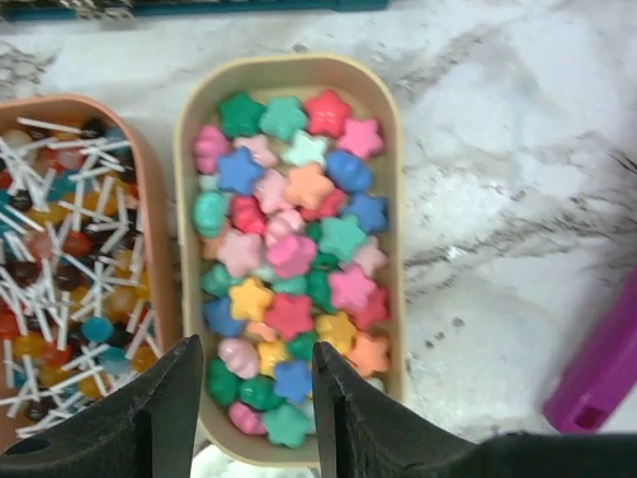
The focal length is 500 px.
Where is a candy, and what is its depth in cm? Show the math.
Location: (289, 249)
Edges: (273, 267), (315, 243)
Size in pixels = √((315 − 273)² + (267 − 243)²) = 48 px
Actual size ≈ 2.3 cm
Distance = focal length × actual size / size in pixels = 500 × 2.3 / 48 = 24.0 cm
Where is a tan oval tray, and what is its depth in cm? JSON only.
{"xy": [391, 122], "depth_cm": 22.2}
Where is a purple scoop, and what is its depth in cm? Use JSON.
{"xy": [627, 323], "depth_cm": 23.0}
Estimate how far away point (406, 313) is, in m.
0.268
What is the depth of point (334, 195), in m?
0.242
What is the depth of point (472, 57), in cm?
25.3
